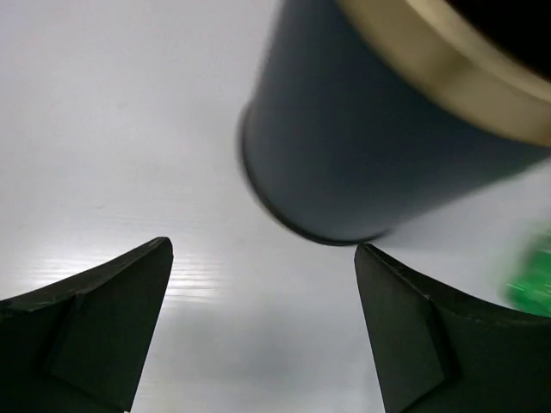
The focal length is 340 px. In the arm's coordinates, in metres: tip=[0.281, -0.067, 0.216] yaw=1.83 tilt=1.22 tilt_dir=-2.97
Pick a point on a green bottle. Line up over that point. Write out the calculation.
Green bottle: at (529, 292)
Going straight down, the gripper lands at: (216, 290)
Offset right in the image ~ 0.344 m
Offset up in the image ~ 0.005 m
Image right, in the arm's axes = (cos(yaw), sin(yaw)) = (cos(1.83), sin(1.83)) = (-0.256, 0.967)
Image up, in the arm's axes = (-sin(yaw), cos(yaw)) = (-0.967, -0.256)
Move = offset right * image right + offset up * image up = 0.344 * (-0.256, 0.967) + 0.005 * (-0.967, -0.256) = (-0.093, 0.331) m
Goal = tip + move = (0.281, -0.067) + (-0.093, 0.331) = (0.188, 0.264) m
Length of the move = sqrt((-0.093)**2 + 0.331**2) = 0.344 m
Lined up before the move (within 0.02 m)? 0.344 >= 0.02, so no
